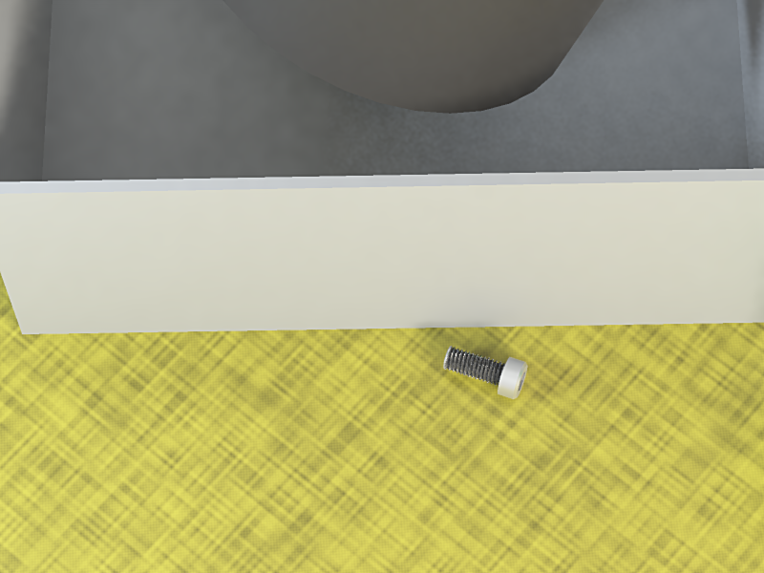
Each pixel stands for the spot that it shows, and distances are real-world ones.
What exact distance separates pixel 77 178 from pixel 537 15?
23.4 centimetres

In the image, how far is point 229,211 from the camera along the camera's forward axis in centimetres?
100.9

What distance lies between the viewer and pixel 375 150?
3.715ft

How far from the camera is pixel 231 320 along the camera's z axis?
43.01 inches

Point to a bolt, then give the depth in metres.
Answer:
(488, 371), 1.078 metres

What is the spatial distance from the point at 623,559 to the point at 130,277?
21.8cm

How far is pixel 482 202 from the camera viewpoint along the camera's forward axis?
1.003 metres

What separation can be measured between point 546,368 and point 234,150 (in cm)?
16.1

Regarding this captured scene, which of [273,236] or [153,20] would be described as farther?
[153,20]

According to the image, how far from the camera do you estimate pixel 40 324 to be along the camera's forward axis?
109.5cm

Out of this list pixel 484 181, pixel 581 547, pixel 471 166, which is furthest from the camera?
pixel 471 166

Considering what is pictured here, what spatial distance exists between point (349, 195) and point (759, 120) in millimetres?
183

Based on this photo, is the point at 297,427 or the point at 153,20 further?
the point at 153,20

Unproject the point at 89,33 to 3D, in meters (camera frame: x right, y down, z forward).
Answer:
(-0.124, -0.107, 1.161)

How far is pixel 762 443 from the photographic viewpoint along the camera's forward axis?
1073 millimetres

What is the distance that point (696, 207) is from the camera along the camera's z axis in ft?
3.304

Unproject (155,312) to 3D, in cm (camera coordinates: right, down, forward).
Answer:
(-9.0, 1.0, 108.6)

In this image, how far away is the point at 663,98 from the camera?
1.139 meters
